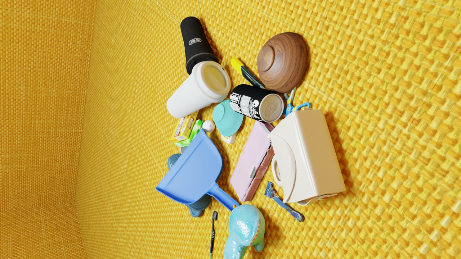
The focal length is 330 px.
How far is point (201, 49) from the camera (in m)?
1.040
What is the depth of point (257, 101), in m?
0.798
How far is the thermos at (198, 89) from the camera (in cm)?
103.9
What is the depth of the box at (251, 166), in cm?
89.2
